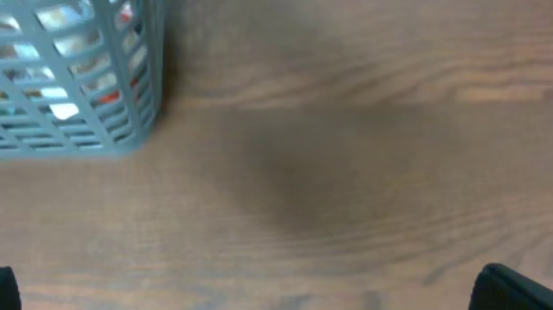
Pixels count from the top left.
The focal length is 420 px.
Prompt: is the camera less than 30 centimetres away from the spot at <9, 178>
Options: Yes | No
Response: No

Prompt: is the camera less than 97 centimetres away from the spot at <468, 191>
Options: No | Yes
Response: Yes

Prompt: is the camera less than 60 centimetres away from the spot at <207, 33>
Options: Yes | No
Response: Yes

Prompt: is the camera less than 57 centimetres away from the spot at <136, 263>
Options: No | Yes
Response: Yes

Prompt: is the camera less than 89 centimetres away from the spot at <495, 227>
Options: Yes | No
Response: Yes

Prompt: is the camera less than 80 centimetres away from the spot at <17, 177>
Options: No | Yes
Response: Yes

